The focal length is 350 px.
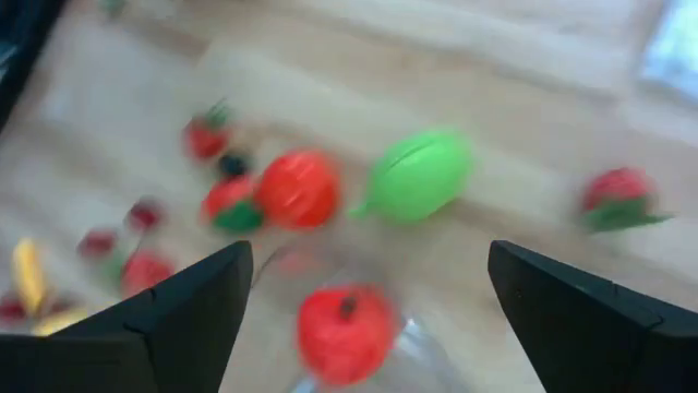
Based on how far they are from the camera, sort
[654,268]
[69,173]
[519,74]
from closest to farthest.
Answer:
[654,268] < [519,74] < [69,173]

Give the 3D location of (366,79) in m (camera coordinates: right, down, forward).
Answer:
(0.015, -0.089, 0.271)

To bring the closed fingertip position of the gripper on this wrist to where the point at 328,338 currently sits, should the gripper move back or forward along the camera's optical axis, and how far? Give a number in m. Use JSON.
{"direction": "forward", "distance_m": 0.084}

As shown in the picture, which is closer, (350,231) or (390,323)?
(390,323)

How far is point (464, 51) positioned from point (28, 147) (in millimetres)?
433

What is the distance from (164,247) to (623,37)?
1.212ft

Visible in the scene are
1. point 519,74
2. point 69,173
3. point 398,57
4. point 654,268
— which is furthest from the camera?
point 69,173

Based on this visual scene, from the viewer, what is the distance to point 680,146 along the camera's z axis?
208 millimetres

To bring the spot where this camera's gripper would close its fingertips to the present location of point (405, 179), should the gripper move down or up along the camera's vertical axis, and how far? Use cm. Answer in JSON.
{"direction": "up", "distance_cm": 2.8}

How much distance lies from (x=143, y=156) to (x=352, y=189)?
0.657 ft

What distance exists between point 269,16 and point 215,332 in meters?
0.294

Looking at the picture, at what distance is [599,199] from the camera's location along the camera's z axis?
19.4 cm

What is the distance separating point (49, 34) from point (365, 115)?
37.4cm

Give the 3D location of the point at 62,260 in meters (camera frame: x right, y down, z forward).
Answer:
(-0.266, 0.060, 0.329)

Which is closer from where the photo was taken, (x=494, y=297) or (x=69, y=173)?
(x=494, y=297)

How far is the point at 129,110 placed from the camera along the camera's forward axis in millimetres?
334

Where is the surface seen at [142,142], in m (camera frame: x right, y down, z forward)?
(-0.187, -0.049, 0.323)

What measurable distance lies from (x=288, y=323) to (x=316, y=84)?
0.184 meters

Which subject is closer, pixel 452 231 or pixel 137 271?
pixel 452 231

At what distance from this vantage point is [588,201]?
20.4 cm

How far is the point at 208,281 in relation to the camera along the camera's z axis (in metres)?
0.076

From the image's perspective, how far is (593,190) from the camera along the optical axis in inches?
7.81

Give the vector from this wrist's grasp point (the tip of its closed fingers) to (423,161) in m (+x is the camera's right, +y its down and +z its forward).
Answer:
(0.034, -0.039, 0.096)

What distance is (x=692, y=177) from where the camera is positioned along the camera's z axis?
0.205m

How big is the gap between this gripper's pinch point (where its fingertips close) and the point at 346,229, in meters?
0.149

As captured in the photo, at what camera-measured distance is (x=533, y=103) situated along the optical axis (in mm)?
235

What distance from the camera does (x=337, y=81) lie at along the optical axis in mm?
277
